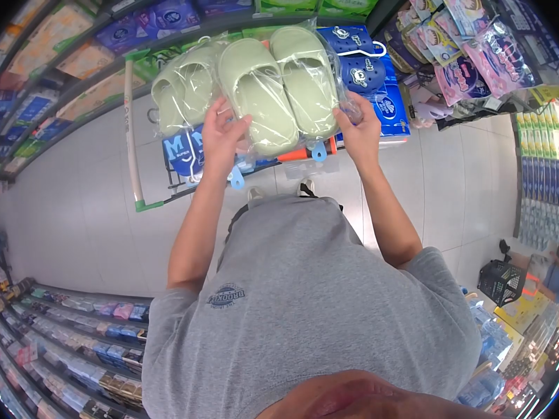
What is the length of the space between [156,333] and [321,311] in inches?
8.27

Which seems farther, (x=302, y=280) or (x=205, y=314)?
(x=302, y=280)

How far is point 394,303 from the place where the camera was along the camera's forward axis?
0.197 metres

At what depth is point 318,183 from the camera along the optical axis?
145.2 centimetres

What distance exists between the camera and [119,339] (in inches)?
40.35

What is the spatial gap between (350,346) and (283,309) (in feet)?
0.275

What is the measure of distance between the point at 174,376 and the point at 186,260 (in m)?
0.211

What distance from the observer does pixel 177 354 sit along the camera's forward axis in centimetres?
17.8

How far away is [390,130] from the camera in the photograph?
19.92 inches

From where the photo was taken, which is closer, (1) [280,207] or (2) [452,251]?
(1) [280,207]

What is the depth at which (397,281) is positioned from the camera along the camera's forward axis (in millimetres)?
226

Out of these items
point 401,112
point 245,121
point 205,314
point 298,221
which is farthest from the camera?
point 401,112

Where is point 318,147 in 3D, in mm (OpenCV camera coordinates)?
(100, -159, 533)

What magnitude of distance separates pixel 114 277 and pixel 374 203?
2.149 meters

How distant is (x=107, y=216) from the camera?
54.98 inches

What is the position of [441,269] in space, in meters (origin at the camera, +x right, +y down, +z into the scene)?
(0.242, 0.086, 0.246)

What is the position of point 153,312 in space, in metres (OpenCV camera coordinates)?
(-0.197, 0.159, 0.268)

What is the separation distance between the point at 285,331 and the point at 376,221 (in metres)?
0.277

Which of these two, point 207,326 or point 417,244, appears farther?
point 417,244

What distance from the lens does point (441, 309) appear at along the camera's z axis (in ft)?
0.578

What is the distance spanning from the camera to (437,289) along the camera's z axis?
0.713ft

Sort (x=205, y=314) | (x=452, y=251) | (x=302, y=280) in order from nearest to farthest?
1. (x=205, y=314)
2. (x=302, y=280)
3. (x=452, y=251)

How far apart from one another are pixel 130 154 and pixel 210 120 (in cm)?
33.5
